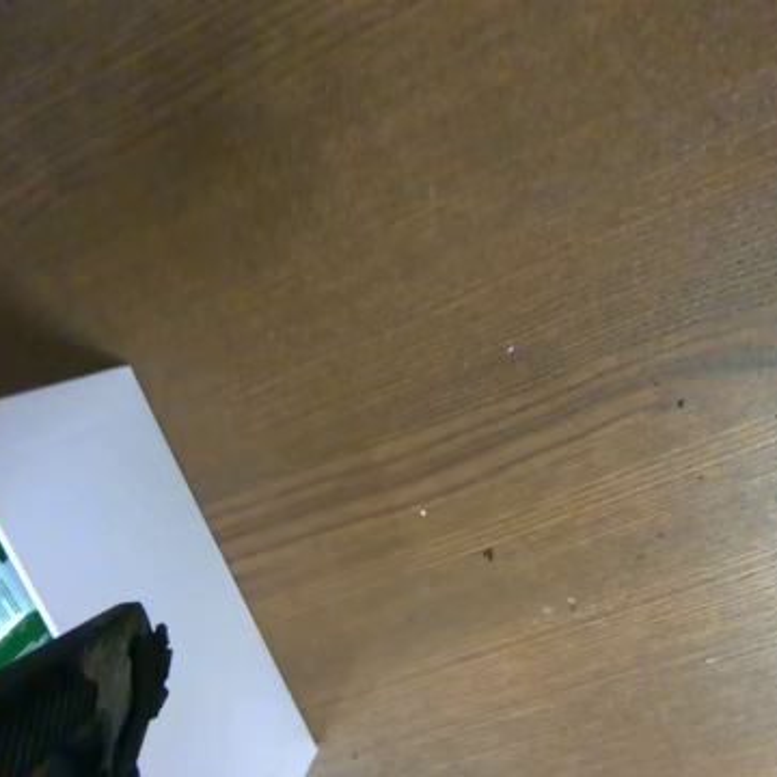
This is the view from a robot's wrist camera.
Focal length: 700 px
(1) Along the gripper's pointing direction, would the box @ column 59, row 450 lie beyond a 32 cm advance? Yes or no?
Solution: No
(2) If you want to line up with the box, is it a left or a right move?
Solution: Left
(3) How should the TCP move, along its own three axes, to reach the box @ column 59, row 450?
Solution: Left by 14.6 cm; down by 4.5 cm; forward by 13.0 cm
